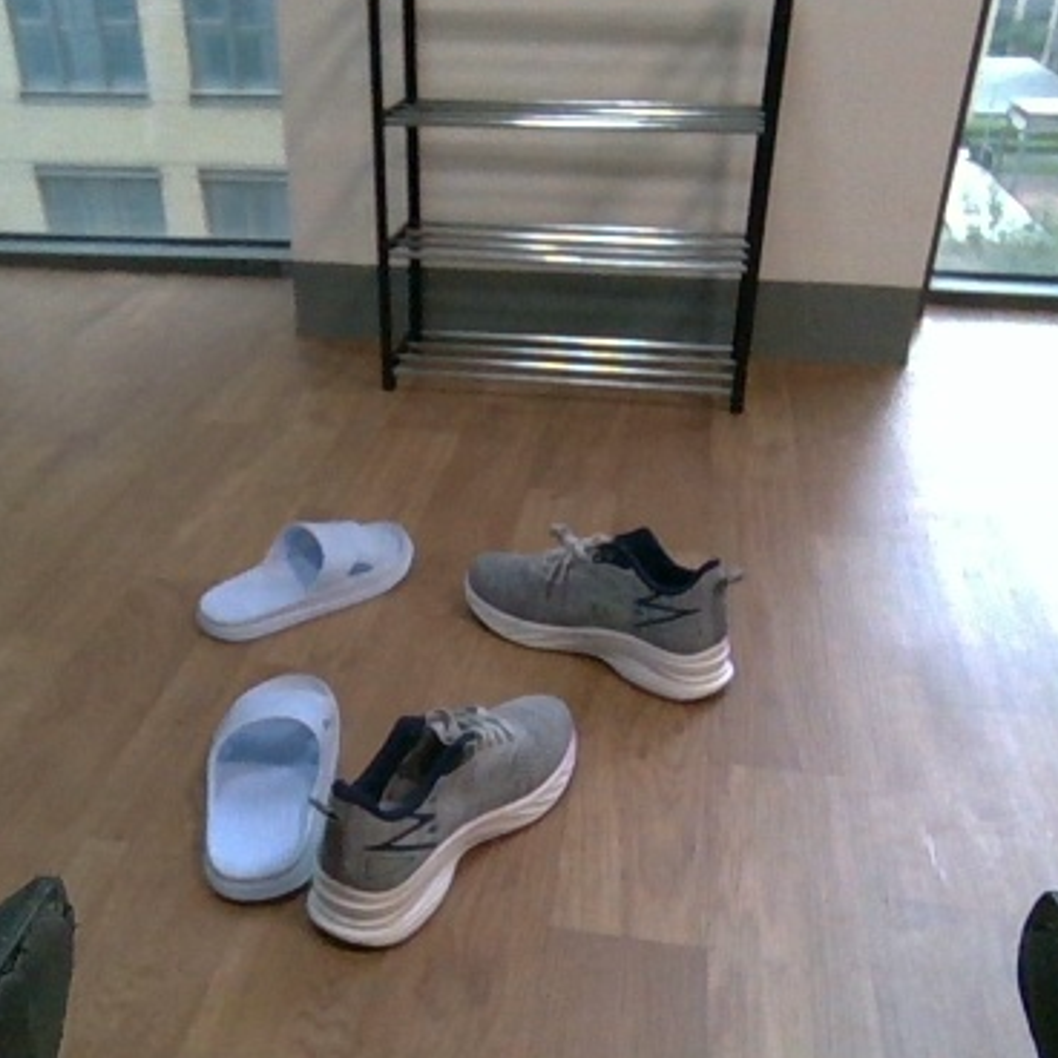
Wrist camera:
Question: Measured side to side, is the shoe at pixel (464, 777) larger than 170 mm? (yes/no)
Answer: no

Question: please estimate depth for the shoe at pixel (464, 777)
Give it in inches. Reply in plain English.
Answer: From the lens, the shoe at pixel (464, 777) is about 29.9 in away.

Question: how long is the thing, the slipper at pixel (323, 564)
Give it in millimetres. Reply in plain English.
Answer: Taking its longest dimension, the slipper at pixel (323, 564) measures about 220 mm.

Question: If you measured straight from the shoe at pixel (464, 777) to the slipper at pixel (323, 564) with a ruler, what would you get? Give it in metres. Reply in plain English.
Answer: Measured point to point, the shoe at pixel (464, 777) and the slipper at pixel (323, 564) are 0.387 m apart.

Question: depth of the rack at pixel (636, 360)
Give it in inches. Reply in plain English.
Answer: The rack at pixel (636, 360) sits 64.6 in from the camera.

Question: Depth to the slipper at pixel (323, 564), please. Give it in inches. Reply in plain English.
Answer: The slipper at pixel (323, 564) appears at a camera distance of 42.6 in.

